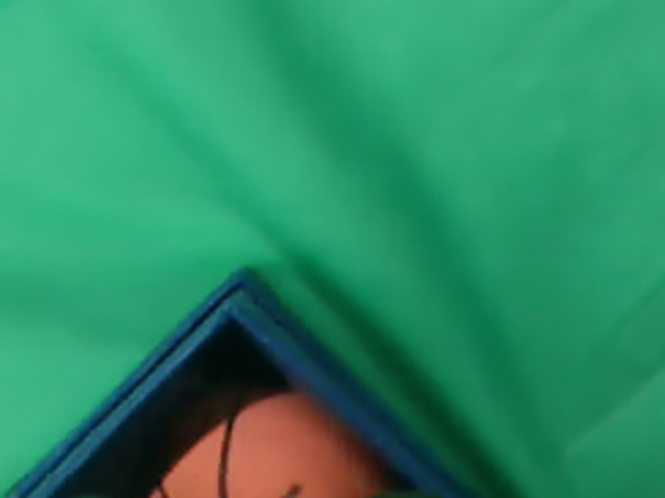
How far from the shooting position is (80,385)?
31.5 cm

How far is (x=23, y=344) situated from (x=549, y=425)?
0.134 meters

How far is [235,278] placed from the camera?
0.310m

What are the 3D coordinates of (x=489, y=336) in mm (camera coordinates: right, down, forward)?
(39, 22, 313)

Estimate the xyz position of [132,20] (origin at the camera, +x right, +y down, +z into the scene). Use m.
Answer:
(-0.051, -0.059, 0.311)

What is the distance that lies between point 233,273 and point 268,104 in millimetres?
44

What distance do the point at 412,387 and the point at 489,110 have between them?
72mm

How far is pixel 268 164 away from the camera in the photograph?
31.2cm

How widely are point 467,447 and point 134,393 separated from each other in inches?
3.31

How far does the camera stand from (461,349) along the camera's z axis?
12.31 inches

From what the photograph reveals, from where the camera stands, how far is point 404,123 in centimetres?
31.2

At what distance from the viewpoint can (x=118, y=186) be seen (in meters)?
0.313

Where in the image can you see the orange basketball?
(254,469)

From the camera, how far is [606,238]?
1.026ft

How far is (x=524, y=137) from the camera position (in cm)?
31.2
